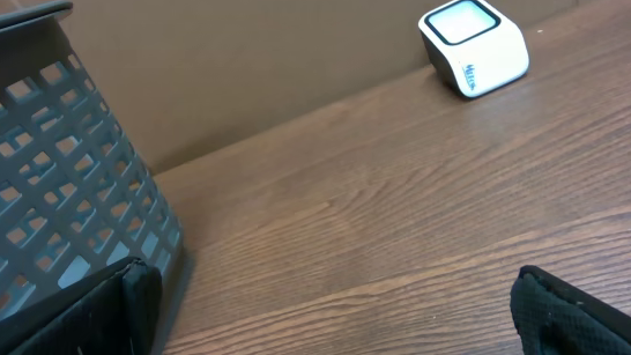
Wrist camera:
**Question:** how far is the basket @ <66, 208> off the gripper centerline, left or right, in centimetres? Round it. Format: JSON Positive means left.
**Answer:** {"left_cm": 19}

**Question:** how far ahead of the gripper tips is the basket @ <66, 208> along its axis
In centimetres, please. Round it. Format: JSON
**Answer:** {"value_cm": 15}

